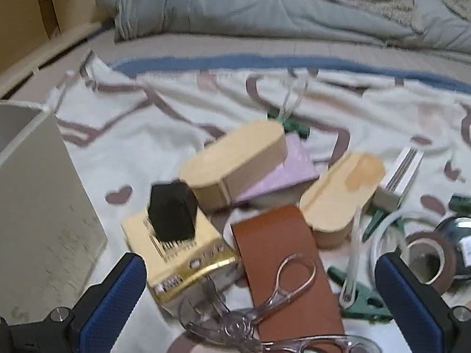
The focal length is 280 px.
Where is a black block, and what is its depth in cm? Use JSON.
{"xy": [171, 213], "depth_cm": 15.3}
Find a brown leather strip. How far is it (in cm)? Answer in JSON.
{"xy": [288, 274], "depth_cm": 14.6}
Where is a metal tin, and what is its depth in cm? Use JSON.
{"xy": [464, 242], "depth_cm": 14.1}
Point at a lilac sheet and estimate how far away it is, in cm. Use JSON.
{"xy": [283, 171], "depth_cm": 20.7}
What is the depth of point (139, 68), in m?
0.37
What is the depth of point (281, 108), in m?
0.28
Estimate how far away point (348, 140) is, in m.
0.25
